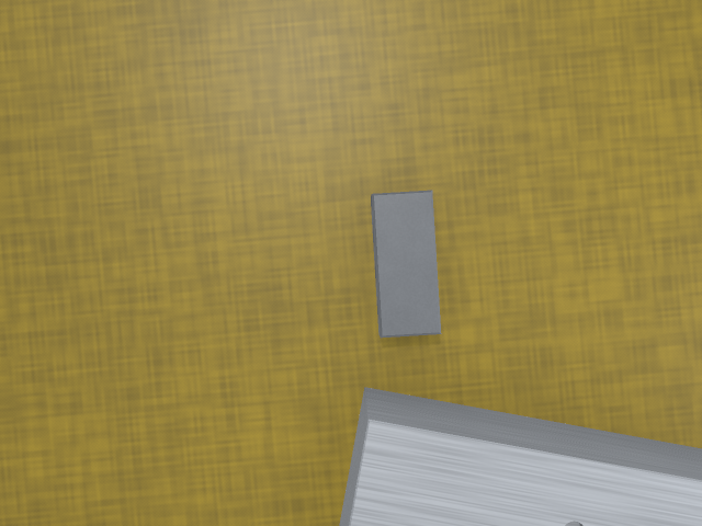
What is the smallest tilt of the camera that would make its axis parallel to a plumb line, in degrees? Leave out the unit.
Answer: 0
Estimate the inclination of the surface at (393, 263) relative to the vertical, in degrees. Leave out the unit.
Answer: 90
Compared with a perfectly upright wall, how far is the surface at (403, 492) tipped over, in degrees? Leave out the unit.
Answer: 90
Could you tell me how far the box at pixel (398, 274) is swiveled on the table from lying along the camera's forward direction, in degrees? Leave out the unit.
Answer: 4
